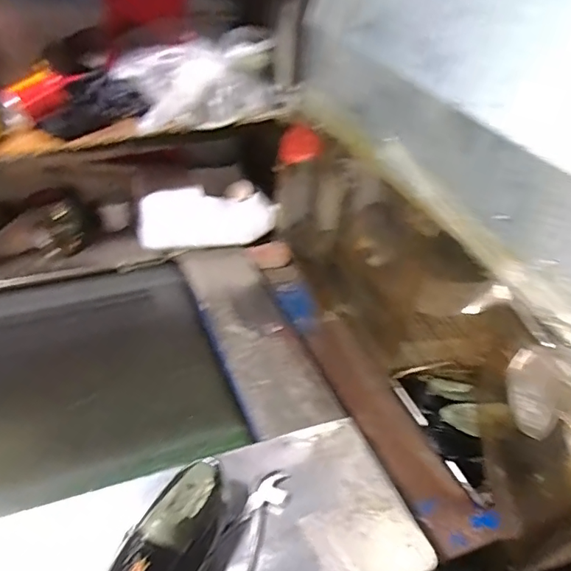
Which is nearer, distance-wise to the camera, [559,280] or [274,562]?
[559,280]

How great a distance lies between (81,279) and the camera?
0.954 metres

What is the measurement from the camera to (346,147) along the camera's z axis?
80.3 centimetres

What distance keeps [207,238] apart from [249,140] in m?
0.277

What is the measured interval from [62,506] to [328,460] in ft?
1.102

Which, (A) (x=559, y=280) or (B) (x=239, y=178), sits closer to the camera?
(A) (x=559, y=280)

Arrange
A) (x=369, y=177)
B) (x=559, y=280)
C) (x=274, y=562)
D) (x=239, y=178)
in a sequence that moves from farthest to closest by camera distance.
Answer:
(x=239, y=178)
(x=369, y=177)
(x=274, y=562)
(x=559, y=280)

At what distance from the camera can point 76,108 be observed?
825 millimetres

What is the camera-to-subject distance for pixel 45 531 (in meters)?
0.568

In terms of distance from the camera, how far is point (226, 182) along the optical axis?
1.035 meters

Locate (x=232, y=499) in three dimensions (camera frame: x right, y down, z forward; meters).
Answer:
(-0.065, 0.263, 0.606)

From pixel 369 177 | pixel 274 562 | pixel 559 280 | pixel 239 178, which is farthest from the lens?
pixel 239 178

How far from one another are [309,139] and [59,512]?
2.292 feet

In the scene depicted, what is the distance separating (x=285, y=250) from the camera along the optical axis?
108.2cm

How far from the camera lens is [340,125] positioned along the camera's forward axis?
798 millimetres

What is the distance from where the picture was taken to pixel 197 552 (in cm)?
51.3

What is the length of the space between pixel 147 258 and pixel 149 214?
93 mm

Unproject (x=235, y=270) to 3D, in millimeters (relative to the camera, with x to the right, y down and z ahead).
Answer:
(-105, -31, 1050)

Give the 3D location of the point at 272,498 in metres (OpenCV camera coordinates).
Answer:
(-0.016, 0.267, 0.620)

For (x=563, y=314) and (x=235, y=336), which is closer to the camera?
(x=563, y=314)

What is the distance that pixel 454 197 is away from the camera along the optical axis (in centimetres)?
60.8

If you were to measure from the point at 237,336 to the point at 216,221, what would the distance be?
0.290 m

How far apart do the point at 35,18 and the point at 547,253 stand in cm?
97.9
